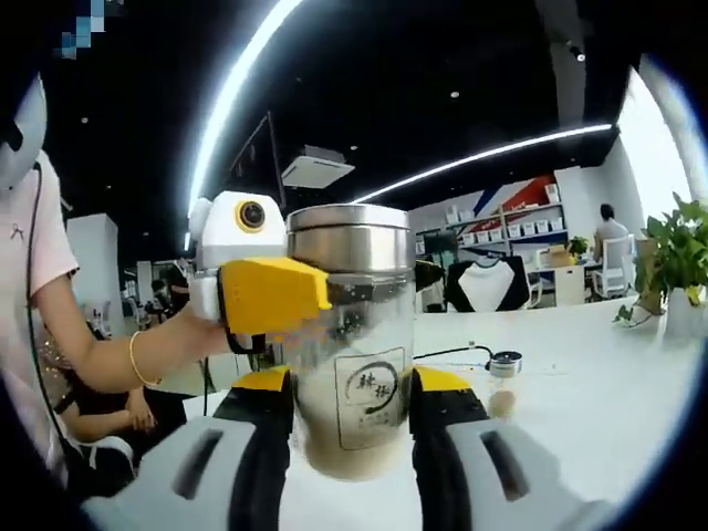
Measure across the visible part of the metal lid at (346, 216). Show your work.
Real size ≈ 4.7 cm
Edges: (287, 218), (407, 215)
Size in the image = √((407 − 287)² + (218 − 215)²) = 120 px
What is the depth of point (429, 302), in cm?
387.2
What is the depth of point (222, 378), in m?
1.662
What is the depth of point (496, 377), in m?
0.272
